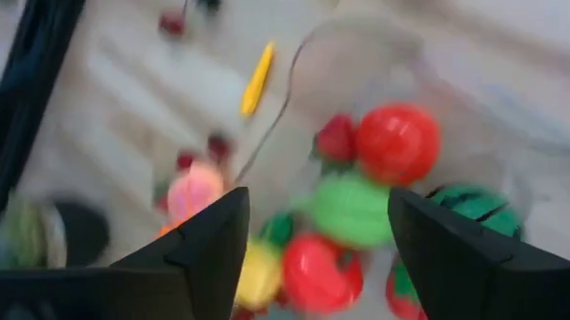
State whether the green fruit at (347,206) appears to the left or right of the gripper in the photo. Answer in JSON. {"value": "right"}
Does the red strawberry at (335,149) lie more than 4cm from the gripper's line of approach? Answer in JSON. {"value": false}
